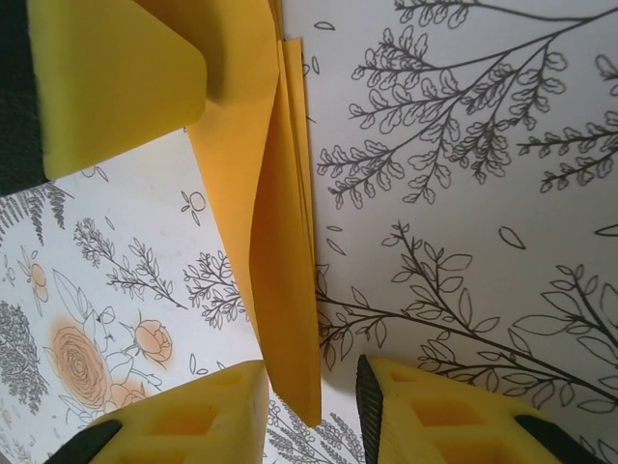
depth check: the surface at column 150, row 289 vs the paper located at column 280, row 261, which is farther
surface at column 150, row 289
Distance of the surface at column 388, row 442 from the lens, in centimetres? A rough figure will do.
7
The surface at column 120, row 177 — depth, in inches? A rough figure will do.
5
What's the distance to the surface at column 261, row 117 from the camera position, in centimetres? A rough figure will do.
9
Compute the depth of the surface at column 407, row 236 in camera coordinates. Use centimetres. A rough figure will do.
8
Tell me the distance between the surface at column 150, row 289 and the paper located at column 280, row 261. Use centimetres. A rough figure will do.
6
